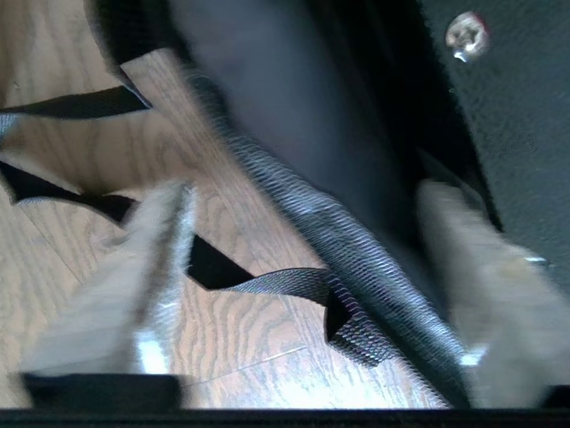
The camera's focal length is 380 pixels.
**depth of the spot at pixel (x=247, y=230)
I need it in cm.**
25.4 cm

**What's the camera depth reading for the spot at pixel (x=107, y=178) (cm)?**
24.1 cm

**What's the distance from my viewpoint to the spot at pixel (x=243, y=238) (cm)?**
25.6 cm

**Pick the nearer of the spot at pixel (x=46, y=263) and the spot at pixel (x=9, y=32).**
the spot at pixel (x=9, y=32)

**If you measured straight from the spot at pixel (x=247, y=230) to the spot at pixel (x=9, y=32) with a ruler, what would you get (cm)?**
17.7 cm

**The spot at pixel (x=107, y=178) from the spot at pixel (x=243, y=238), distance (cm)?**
9.5 cm

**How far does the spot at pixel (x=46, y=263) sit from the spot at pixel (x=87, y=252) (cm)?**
3.5 cm

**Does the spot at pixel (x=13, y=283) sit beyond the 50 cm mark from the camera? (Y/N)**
N

